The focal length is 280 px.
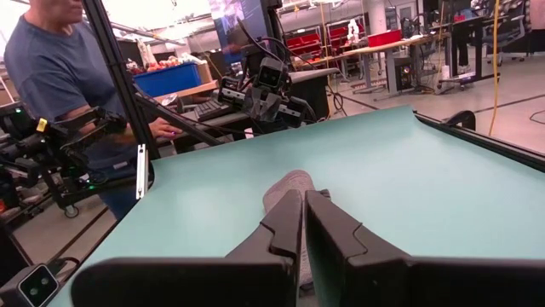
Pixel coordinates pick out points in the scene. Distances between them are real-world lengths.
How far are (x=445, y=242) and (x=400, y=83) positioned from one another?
14.032ft

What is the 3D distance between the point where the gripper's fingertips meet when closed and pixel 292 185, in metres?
0.36

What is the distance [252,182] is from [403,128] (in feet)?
1.35

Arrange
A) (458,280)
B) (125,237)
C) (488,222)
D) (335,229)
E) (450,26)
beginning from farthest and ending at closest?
(450,26) > (125,237) > (488,222) > (335,229) > (458,280)

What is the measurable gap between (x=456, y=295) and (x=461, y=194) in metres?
0.44

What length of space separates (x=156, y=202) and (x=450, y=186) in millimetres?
569

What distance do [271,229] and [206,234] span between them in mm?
408

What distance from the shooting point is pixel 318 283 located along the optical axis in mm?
80

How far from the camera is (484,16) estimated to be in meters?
3.60

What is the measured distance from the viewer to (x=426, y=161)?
51.1cm

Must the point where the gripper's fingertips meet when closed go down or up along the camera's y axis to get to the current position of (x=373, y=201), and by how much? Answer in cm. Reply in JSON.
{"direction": "down", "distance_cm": 5.5}

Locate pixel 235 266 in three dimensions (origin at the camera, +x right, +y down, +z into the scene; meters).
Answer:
(-0.005, 0.014, 0.036)

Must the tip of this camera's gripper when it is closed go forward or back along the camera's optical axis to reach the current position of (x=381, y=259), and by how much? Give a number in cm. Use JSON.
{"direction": "back", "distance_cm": 5.4}

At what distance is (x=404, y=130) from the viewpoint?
0.69m

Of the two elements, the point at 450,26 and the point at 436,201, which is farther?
the point at 450,26

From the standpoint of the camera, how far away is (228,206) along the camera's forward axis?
0.52 m

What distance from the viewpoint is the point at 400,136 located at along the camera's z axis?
65.7cm

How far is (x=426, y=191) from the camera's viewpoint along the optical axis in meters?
0.42

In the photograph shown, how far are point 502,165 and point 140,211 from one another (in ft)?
2.21

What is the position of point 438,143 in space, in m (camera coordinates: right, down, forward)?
(0.347, -0.023, 0.574)

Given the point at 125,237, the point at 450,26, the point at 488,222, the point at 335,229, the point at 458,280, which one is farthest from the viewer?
the point at 450,26

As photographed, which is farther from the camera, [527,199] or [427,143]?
[427,143]

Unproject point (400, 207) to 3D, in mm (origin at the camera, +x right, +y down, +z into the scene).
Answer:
(185, 77, 400)

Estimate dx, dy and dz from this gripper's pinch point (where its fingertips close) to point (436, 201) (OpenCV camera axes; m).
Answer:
(0.224, 0.049, 0.285)

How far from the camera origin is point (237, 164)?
0.73 meters

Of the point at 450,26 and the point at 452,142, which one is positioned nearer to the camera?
the point at 452,142

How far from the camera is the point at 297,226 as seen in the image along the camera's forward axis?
7.3 centimetres
